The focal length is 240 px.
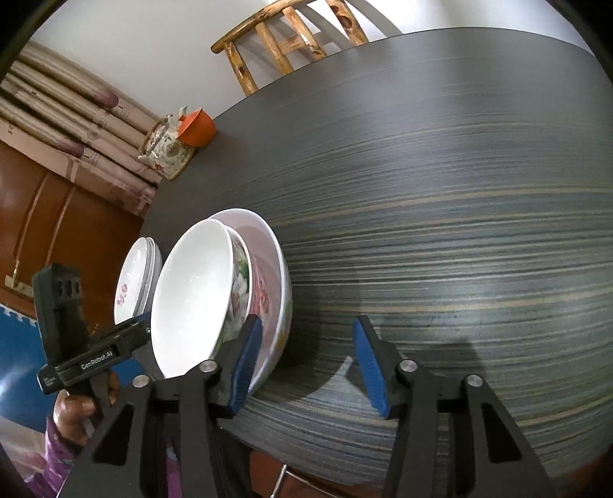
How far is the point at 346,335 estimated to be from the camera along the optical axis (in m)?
0.148

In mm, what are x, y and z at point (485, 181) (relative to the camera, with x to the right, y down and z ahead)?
(131, -56, 126)

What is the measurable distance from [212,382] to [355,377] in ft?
0.317

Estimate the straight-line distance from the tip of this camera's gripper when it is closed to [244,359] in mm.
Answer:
52

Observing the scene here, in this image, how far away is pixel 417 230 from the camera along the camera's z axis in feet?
0.479

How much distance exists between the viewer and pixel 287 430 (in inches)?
5.57

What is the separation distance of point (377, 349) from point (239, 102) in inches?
23.26

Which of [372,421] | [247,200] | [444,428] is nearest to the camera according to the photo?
[444,428]

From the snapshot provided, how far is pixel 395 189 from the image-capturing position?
166mm

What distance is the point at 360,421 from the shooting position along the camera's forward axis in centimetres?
12.0

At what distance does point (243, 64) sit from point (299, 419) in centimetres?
73.4

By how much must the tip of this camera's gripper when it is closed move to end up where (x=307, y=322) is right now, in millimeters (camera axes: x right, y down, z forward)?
(1, 10, 38)

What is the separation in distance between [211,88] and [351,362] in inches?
34.65

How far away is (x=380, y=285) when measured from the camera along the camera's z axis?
0.485 ft

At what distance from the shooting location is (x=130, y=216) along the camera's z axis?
33.97 inches

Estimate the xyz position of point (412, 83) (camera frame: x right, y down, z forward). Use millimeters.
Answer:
(125, -204, 195)

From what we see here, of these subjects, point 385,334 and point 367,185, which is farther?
point 367,185

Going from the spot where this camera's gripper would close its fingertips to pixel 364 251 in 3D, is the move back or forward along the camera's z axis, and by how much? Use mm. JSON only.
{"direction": "forward", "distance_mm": 34}

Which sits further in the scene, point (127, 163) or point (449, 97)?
point (127, 163)

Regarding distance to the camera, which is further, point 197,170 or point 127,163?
point 127,163

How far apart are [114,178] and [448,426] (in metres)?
1.090

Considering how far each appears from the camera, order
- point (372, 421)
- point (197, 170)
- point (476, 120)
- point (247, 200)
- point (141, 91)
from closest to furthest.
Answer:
point (372, 421) → point (476, 120) → point (247, 200) → point (197, 170) → point (141, 91)

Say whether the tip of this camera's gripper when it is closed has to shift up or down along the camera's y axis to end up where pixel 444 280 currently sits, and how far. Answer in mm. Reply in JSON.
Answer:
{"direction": "up", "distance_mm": 23}

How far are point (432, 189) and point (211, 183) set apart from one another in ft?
1.056

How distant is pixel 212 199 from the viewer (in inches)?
12.52

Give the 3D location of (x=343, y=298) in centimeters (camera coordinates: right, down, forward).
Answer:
(2.7, 2.7, 15.9)

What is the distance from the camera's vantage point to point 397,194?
0.537 feet
